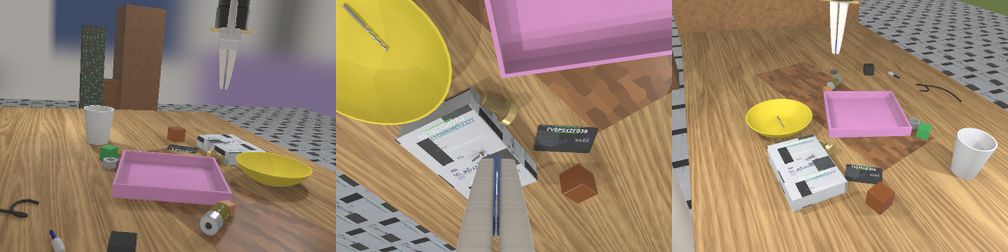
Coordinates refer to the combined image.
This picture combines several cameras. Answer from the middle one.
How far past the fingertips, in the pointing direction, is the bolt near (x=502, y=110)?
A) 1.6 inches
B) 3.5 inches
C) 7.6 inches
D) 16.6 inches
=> C) 7.6 inches
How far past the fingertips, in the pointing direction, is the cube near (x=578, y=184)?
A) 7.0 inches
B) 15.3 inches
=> A) 7.0 inches
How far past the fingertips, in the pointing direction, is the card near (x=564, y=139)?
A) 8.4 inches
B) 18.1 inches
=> A) 8.4 inches
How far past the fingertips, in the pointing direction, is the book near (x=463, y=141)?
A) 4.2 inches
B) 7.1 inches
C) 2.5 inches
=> B) 7.1 inches
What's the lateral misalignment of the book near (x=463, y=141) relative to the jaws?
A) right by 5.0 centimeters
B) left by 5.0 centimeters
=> B) left by 5.0 centimeters
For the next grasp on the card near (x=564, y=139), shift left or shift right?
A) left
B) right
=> B) right
